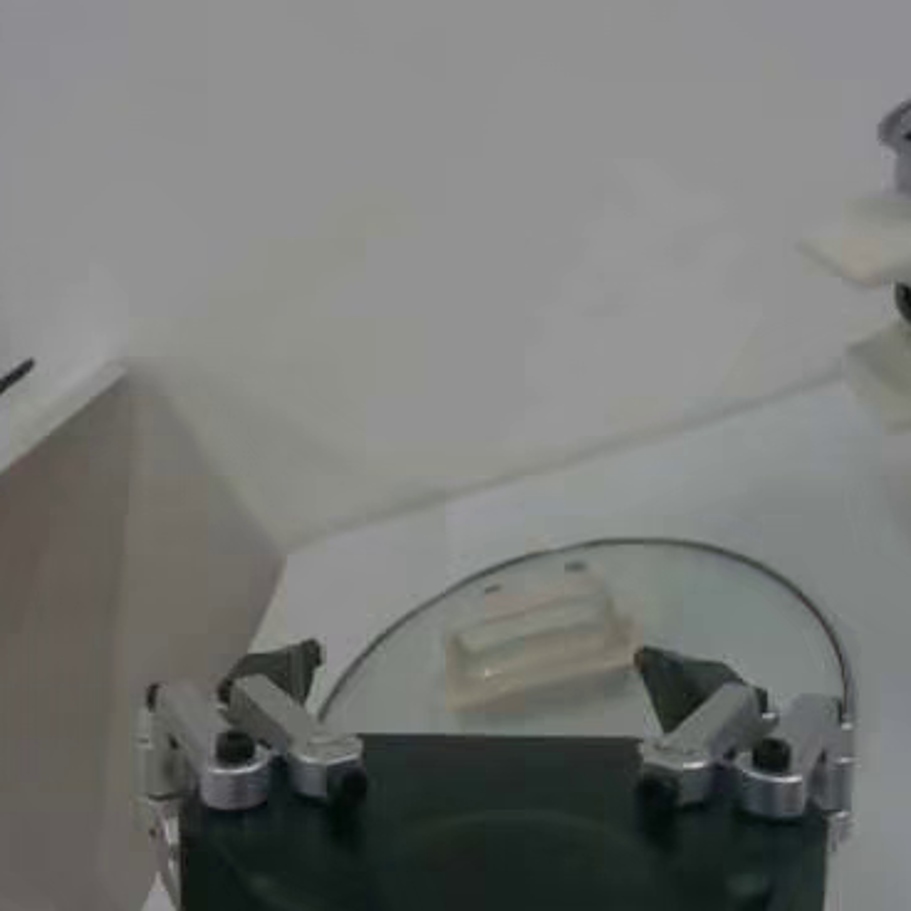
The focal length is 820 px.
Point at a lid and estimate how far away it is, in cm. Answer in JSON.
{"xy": [508, 657], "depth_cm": 40.5}
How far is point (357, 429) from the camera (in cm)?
66.3
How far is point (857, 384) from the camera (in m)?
0.343
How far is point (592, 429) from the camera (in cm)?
64.9
